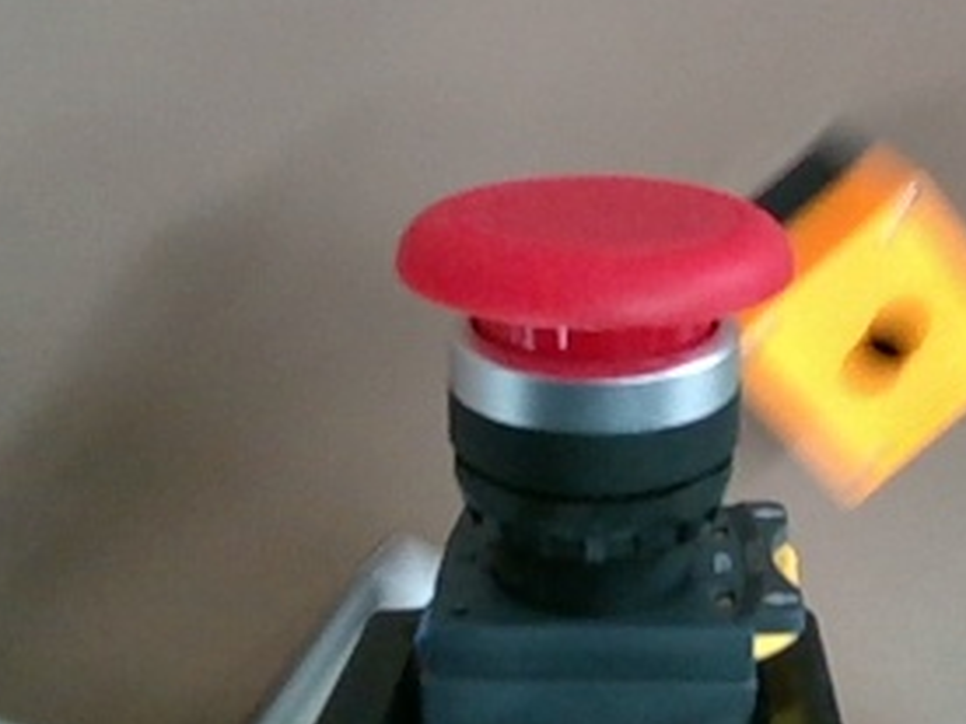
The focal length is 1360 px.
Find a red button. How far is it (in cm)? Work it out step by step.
Position in the image: (589, 278)
Edges: (400, 276), (789, 276)
Size in the image = 789 - 400 = 389 px
Physical size ≈ 3.9 cm
Distance = focal length · physical size / size in the image = 1360 · 3.9 / 389 = 13.6 cm
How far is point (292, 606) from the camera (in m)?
0.480
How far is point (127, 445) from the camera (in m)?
0.442
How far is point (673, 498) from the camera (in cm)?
13.6
